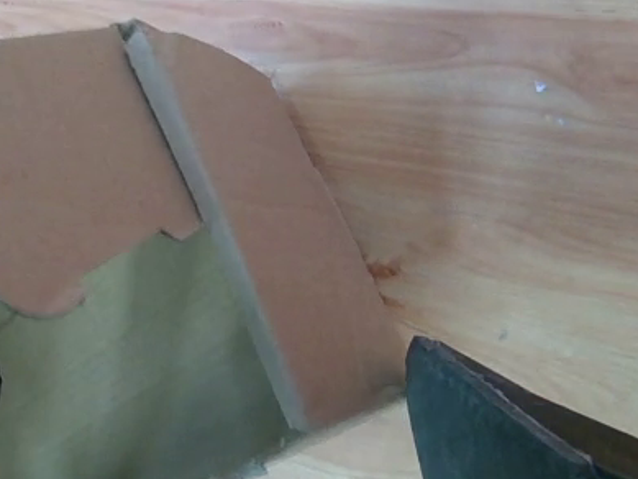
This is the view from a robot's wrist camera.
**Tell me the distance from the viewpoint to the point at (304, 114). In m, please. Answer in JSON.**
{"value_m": 0.195}

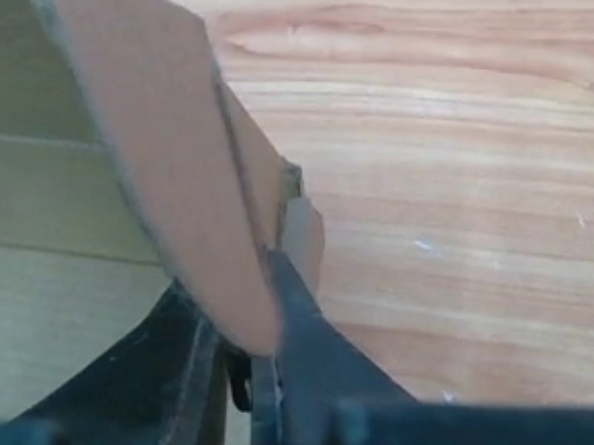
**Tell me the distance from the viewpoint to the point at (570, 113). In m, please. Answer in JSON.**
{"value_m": 0.248}

